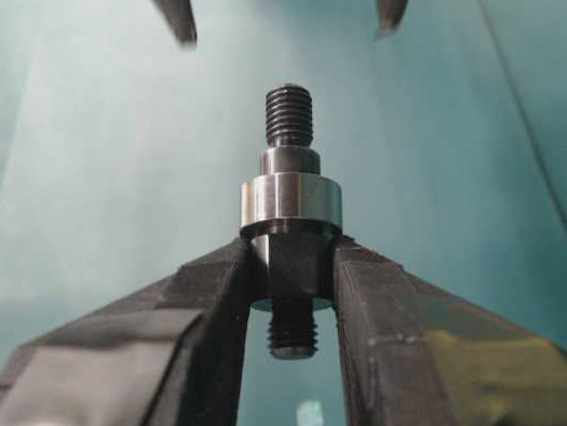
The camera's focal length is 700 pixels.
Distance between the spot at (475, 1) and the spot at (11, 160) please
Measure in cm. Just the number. 34.6
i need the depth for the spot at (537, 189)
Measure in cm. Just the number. 40.3
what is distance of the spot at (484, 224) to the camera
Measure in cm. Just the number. 39.1
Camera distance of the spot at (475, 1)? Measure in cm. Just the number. 52.0
